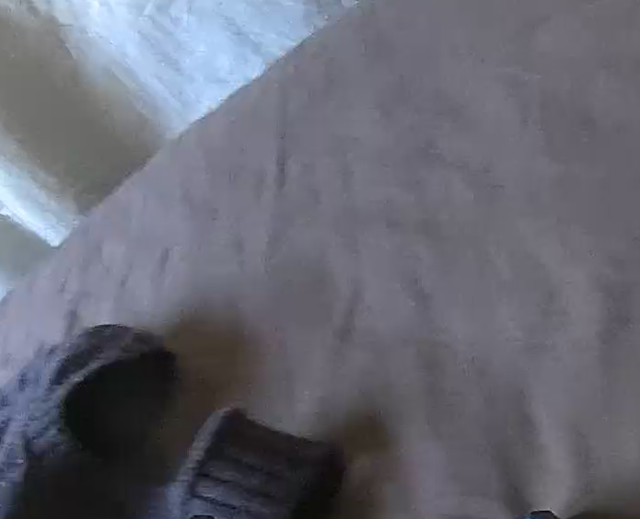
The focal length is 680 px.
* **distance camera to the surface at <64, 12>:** 731 millimetres.
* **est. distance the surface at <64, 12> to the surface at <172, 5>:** 137 millimetres.
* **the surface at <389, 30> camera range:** 388 millimetres.
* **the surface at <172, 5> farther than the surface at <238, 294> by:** 423 millimetres.
